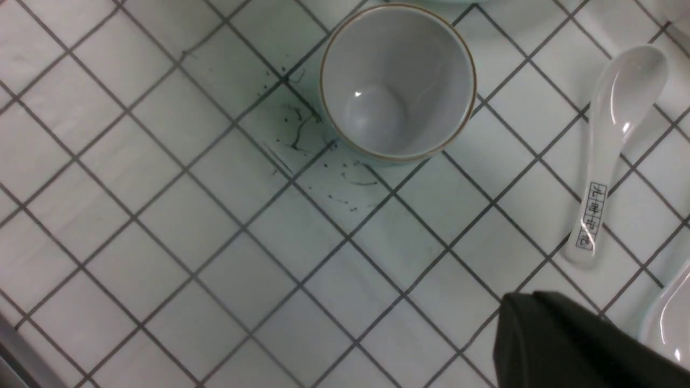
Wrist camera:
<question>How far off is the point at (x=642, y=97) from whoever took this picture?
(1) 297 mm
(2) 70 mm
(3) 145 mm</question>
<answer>1</answer>
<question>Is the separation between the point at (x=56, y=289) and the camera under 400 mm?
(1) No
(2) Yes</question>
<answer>2</answer>
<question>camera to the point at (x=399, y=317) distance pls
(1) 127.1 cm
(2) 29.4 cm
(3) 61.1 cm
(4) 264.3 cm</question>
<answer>2</answer>
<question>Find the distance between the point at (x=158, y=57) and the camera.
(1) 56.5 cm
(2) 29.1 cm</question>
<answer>2</answer>
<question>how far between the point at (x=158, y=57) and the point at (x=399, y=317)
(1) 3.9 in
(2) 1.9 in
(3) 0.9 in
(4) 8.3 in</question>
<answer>4</answer>
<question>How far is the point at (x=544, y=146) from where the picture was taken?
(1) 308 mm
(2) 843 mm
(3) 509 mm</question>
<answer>1</answer>
